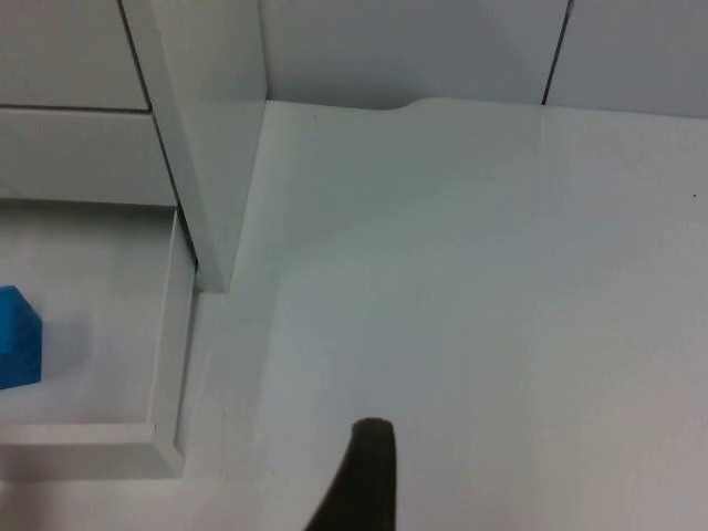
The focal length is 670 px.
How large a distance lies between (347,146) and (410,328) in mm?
211

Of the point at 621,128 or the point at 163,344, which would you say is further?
the point at 621,128

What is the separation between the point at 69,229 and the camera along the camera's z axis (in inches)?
22.13

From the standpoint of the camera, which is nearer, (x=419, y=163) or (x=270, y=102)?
(x=419, y=163)

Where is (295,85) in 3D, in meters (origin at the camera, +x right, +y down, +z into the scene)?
(-0.056, -0.198, 0.670)

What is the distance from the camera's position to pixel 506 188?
602 millimetres

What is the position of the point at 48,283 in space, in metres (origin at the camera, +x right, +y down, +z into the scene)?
(-0.237, -0.001, 0.529)

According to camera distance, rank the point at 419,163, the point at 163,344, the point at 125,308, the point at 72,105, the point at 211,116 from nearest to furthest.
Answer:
the point at 72,105
the point at 163,344
the point at 211,116
the point at 125,308
the point at 419,163

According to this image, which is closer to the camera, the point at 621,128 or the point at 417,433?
the point at 417,433

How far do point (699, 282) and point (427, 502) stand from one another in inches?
11.39

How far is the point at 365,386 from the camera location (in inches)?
18.84

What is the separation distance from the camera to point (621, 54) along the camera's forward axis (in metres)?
0.614

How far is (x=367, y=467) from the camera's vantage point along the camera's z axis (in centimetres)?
9.7

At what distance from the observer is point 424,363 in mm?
491

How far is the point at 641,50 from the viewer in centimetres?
60.9

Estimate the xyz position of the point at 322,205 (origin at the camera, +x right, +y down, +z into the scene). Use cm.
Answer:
(-2.6, -7.0, 58.8)

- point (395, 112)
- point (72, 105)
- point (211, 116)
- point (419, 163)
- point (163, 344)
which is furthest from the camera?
point (395, 112)

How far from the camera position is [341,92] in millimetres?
672

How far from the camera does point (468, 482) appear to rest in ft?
1.432

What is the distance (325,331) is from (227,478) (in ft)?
0.423

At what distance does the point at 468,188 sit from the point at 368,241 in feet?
0.361

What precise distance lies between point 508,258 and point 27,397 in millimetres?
375

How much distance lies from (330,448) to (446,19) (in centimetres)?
38.7
